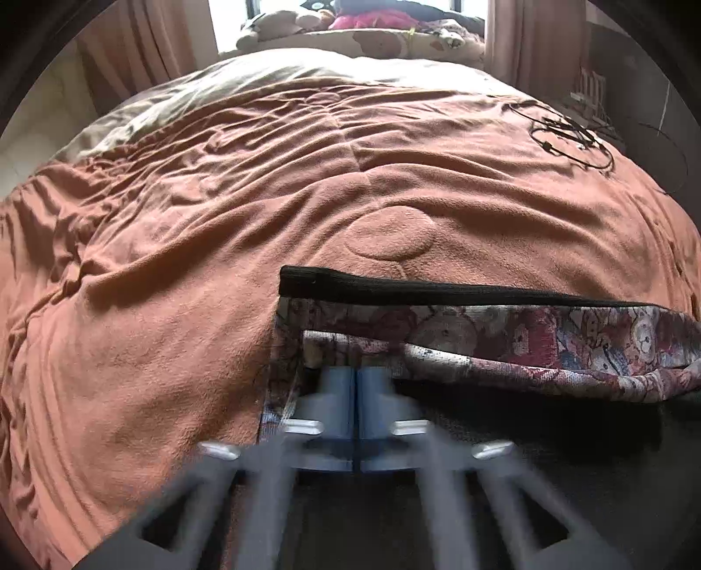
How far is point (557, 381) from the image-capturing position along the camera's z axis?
96 millimetres

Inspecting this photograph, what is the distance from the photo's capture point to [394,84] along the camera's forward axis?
381 mm

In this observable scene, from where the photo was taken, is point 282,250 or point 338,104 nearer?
point 282,250

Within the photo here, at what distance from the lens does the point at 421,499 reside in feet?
0.164

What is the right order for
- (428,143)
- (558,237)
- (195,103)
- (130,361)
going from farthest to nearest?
(195,103)
(428,143)
(558,237)
(130,361)

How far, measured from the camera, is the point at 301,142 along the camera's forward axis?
0.252m

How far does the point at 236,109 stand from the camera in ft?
1.092

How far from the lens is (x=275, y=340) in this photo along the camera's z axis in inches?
4.55

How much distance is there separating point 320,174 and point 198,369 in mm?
176

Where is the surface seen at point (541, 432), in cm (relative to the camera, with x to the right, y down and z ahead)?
(9.0, 6.2, 9.4)

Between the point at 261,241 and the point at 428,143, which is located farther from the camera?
the point at 428,143

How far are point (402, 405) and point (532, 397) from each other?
70 millimetres

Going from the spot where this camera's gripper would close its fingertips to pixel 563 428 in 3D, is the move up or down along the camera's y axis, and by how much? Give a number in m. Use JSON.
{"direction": "down", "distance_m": 0.027}

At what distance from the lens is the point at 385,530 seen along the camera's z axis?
0.254 feet

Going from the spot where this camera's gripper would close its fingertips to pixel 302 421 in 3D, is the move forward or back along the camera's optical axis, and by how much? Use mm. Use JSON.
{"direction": "back", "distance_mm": 52}

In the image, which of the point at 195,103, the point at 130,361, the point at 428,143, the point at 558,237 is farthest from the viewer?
the point at 195,103

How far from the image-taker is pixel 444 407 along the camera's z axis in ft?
0.355

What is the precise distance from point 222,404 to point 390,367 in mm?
78

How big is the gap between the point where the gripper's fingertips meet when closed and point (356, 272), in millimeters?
51

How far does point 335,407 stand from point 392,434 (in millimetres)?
22

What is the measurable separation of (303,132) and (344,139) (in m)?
0.058

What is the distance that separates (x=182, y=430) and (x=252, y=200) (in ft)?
0.568

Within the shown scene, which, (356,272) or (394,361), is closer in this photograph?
(394,361)

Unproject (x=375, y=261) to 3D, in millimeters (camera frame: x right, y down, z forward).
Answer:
(12, -22, 140)

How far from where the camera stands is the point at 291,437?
7.1 cm

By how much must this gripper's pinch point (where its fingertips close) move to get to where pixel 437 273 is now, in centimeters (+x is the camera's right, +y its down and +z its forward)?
(4.4, -5.0, 0.3)

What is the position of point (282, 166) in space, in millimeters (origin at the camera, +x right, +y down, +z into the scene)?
(-63, -123, 213)
